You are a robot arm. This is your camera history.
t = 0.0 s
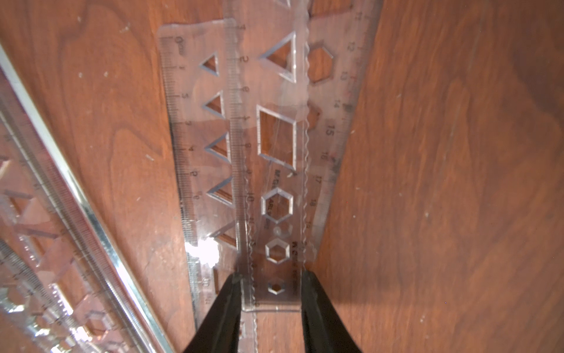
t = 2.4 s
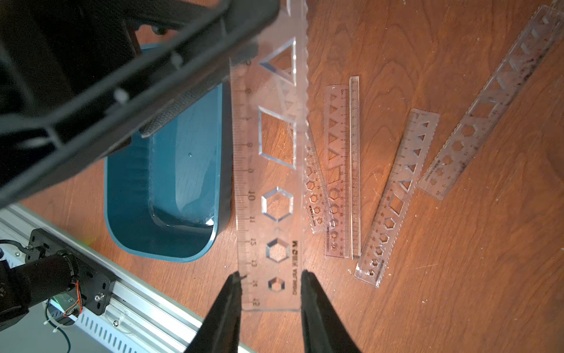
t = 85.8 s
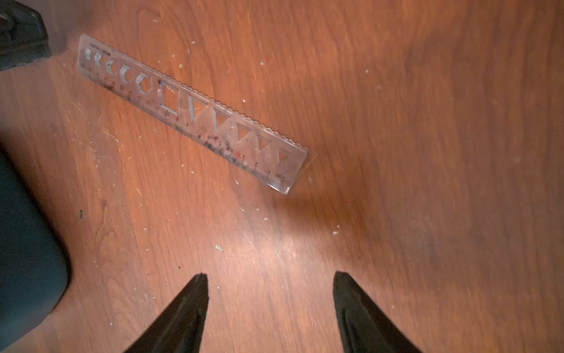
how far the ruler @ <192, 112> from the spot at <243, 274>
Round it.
Around 11 cm.

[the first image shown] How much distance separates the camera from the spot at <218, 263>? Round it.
Estimated at 9 cm.

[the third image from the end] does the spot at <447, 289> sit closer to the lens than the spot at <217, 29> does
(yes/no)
no

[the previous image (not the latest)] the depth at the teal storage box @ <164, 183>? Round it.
Roughly 30 cm.

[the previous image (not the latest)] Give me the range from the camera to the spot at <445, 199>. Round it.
Close to 23 cm.

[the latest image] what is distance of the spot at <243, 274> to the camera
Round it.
I'd say 14 cm.

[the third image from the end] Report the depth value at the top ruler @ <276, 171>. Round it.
Its depth is about 8 cm.

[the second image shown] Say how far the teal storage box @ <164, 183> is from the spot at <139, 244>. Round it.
About 9 cm, straight-line.

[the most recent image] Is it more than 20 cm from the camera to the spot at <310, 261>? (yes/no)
no

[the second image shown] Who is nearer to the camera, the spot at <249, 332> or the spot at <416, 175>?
The spot at <416, 175>.

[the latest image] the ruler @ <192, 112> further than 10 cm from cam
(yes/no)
yes

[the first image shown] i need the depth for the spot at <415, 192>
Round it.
9 cm or so.

